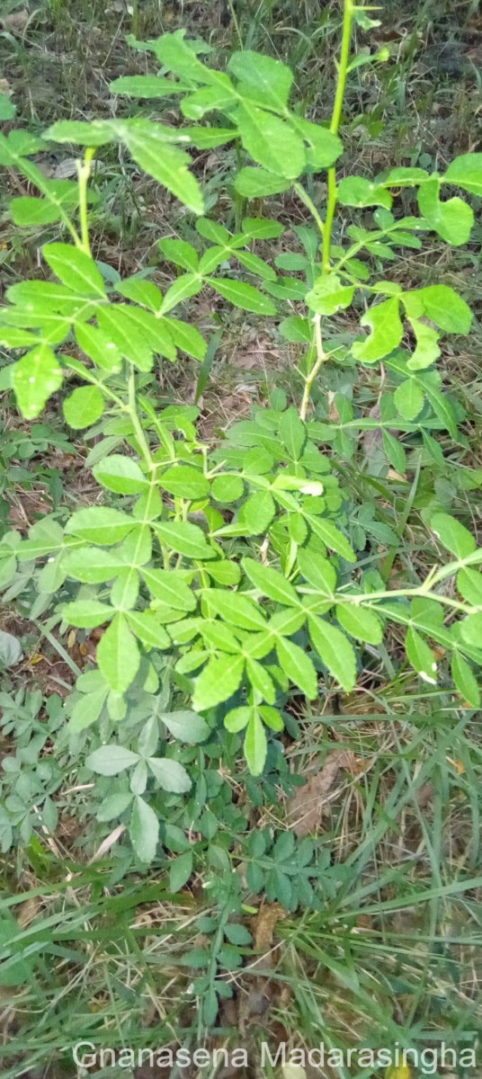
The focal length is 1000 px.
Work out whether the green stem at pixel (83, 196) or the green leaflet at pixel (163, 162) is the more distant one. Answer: The green stem
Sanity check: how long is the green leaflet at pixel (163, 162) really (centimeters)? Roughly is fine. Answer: 3 centimeters
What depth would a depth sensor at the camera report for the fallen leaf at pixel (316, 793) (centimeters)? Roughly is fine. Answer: 64 centimeters
